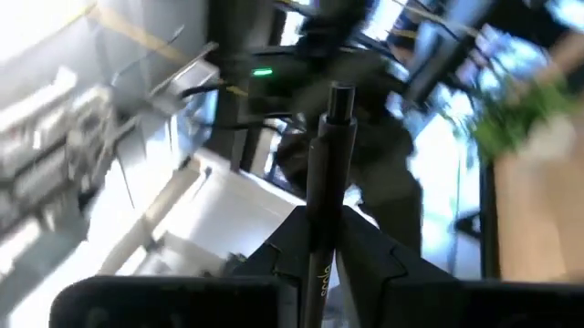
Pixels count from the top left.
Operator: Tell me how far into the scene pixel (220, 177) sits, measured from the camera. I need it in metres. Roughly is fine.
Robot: Its depth is about 4.85 metres.
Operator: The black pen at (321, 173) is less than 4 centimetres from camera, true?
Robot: No.
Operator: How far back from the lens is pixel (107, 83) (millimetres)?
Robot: 2758 millimetres.
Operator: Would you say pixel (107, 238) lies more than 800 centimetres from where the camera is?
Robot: No.
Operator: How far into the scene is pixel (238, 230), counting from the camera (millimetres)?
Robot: About 4642 millimetres from the camera.
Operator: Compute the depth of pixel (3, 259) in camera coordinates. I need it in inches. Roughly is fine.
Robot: About 100 inches.
